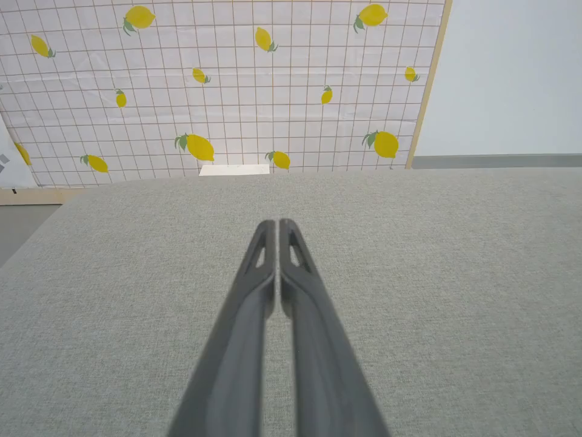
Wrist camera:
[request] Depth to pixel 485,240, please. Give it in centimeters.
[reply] around 30.9 cm
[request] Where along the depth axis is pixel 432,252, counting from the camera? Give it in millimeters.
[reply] around 293 mm
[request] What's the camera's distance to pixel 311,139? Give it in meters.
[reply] around 0.880 m
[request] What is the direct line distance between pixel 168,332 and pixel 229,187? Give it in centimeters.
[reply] around 21.4 cm
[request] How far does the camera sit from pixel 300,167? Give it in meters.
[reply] around 0.928 m
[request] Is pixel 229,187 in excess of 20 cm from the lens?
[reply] yes
